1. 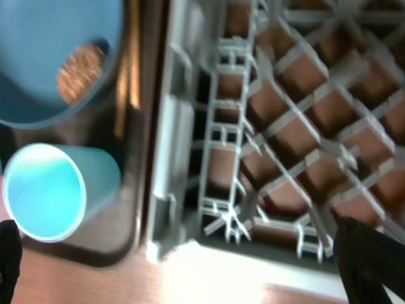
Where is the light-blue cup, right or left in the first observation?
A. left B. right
A.
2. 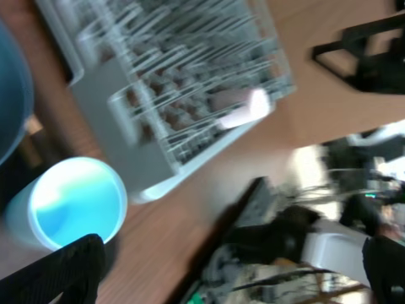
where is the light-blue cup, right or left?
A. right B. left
B.
